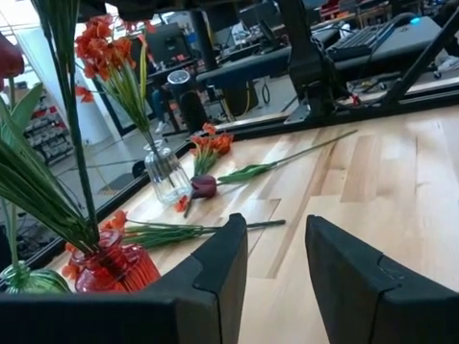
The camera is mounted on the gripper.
Question: Is a 5.2cm forward movement of the gripper going to overshoot the red vase at column 118, row 270 with the fingertips? Return JSON.
Answer: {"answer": false}

Question: In this wrist-camera image, is the red vase at column 118, row 270 farther from the camera than the green vase at column 39, row 281 or closer to it? Return JSON.
Answer: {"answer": "closer"}

Question: Looking at this photo, which direction (right or left) should the gripper shift to line up with the red vase at column 118, row 270? Return JSON.
Answer: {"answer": "left"}

Question: To reach the red vase at column 118, row 270, which way would the green vase at column 39, row 281 need to slide across the image, right or left? Return JSON.
Answer: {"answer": "right"}

